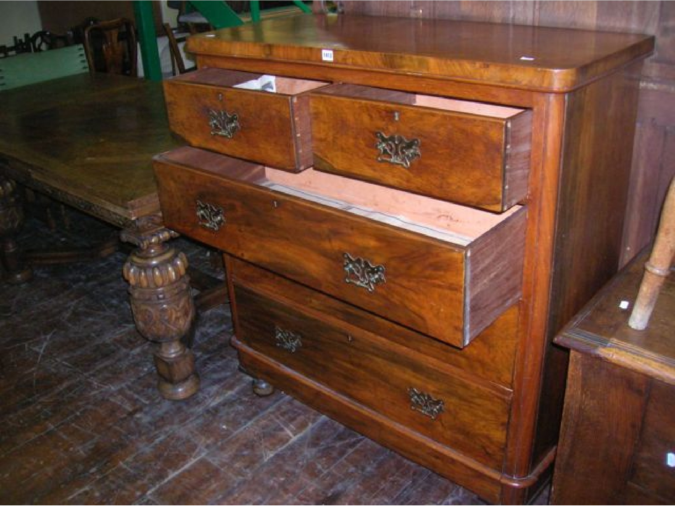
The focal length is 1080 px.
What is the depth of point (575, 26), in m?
2.898
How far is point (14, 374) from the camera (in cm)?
385.7
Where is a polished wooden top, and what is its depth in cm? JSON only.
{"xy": [433, 48], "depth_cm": 268.3}
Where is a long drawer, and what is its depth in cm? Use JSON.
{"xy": [349, 241], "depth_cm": 267.8}
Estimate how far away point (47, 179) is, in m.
3.558
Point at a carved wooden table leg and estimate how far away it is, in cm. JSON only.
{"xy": [162, 303], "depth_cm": 345.5}
